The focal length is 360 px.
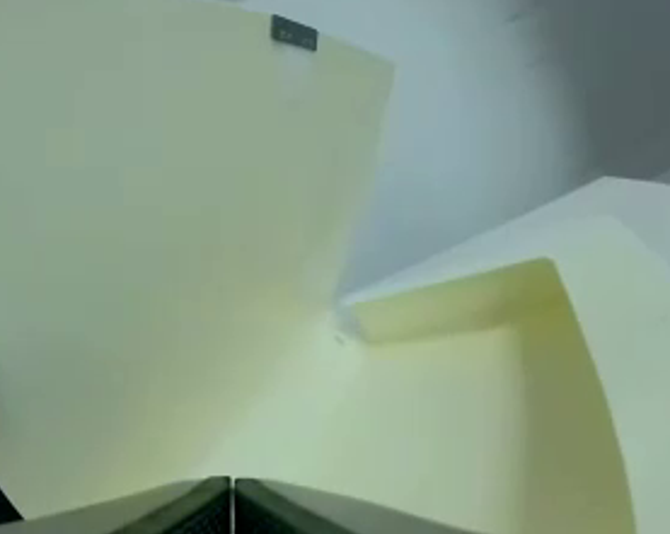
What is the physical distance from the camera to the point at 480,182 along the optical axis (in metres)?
0.69

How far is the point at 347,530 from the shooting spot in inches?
2.88

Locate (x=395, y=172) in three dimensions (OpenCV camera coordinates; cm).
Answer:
(11.5, -17.4, 68.8)

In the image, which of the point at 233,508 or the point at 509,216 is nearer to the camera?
the point at 233,508

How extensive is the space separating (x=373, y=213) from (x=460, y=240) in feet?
0.57

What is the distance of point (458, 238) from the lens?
717mm

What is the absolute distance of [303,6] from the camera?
60.8 cm

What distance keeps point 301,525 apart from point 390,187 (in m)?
0.67

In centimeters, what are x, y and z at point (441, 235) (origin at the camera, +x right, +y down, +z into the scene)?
(20.5, -6.0, 71.7)

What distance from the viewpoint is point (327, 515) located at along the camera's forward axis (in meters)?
0.08

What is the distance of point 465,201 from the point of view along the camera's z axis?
2.287ft

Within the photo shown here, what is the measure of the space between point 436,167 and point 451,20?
26.9 cm

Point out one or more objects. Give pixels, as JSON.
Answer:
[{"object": "back leaf", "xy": [107, 209]}]

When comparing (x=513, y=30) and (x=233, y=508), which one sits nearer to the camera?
(x=233, y=508)

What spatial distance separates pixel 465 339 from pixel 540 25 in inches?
25.38

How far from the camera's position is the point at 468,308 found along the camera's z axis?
0.985ft

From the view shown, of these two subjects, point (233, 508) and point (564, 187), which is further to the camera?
point (564, 187)

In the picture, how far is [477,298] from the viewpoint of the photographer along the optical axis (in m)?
0.29
